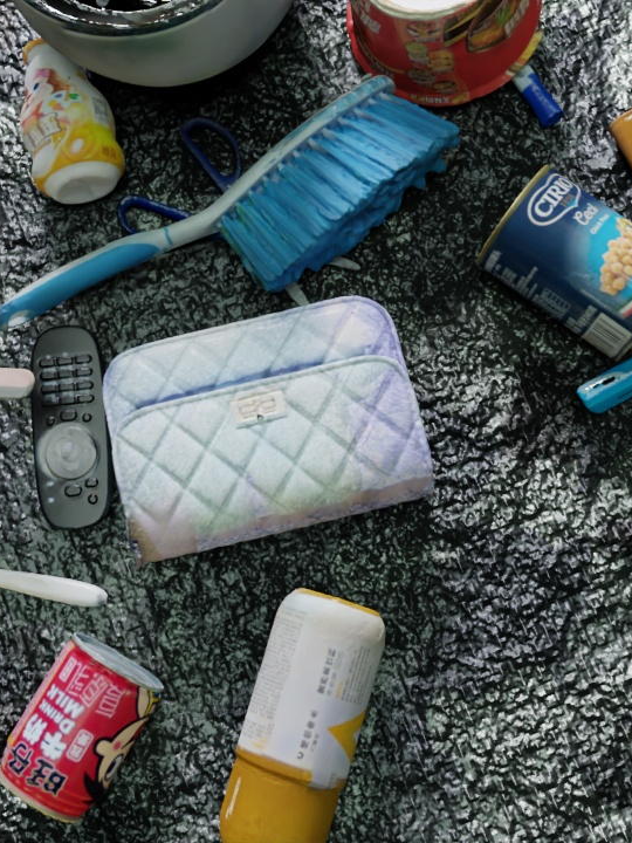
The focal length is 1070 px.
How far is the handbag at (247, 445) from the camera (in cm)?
67.1
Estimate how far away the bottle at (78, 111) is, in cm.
72.7
